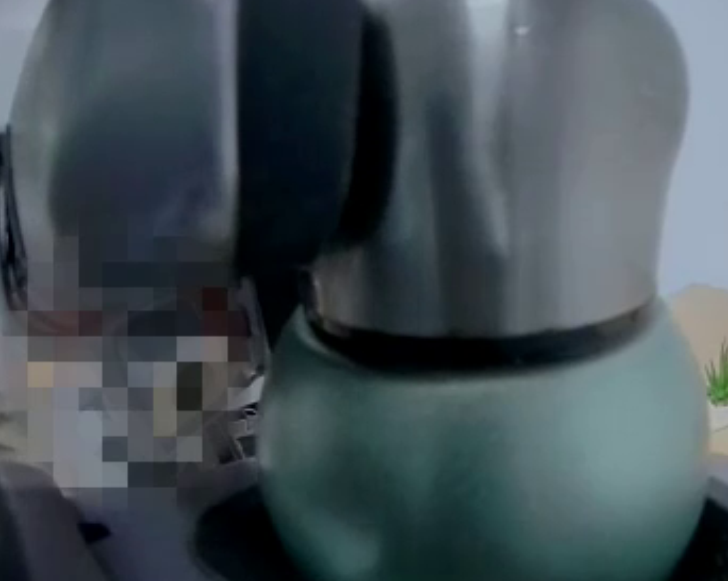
Which of these is closer to the viewer: point (629,488) or point (326,477)? Answer: Point (629,488).
Are the camera and point (682,230) more than 46 centimetres apart? Return a boolean. Answer: True
So which is further, point (492,269) or point (724,139)? Answer: Point (724,139).
Does point (335,426) sit beyond the 15 centimetres mark from the camera? Return a boolean. Answer: False
What's the spatial distance between point (516,405) and point (492,269), in centimetres? Answer: Approximately 3.6 centimetres.
At what distance from the camera does point (516,405) appear, in centimetres? Answer: Approximately 7.2 centimetres.
